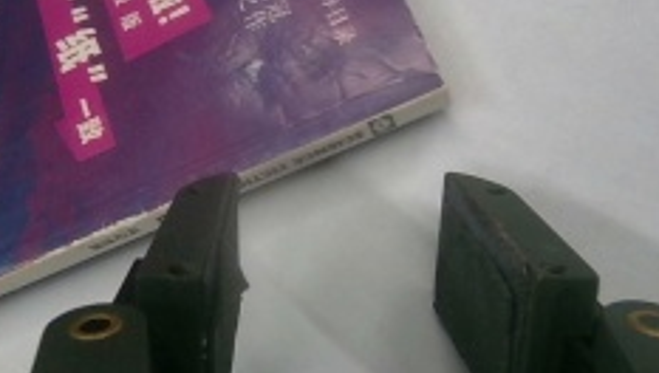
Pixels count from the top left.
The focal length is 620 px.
The estimated depth of the point at (405, 32) from the camera is 12 centimeters.
Relative to the camera, the point at (530, 120) sits at a depth of 12 centimeters.
In this image, the depth of the point at (100, 247) is roughly 13 centimeters.
The estimated depth of the point at (318, 238) from the camera is 12 centimeters.
The distance from the camera to the point at (55, 77) comes out to 15 centimeters.
As the crow flies, the point at (530, 120) to the point at (405, 32) is 3 centimeters.
